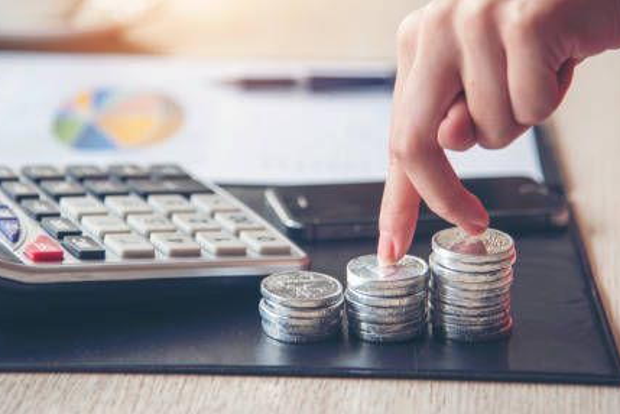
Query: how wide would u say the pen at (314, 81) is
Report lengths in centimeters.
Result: 0.8
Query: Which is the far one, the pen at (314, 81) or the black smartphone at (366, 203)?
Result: pen
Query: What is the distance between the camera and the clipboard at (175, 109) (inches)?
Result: 36.2
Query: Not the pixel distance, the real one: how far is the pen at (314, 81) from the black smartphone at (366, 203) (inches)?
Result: 6.5
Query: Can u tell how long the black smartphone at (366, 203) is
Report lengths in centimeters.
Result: 11.9
